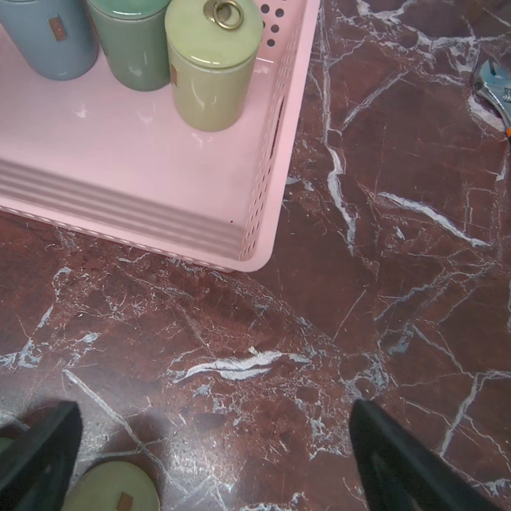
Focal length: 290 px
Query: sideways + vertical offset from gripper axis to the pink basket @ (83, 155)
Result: 13.6 cm left and 3.9 cm up in the gripper's frame.
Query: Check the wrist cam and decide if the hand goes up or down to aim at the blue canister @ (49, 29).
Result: It's up.
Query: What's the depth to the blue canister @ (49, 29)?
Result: About 25.3 cm from the camera.
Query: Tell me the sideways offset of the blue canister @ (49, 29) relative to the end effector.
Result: Something like 14.8 cm left.
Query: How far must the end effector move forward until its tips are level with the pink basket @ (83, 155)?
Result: Estimated 24.0 cm.
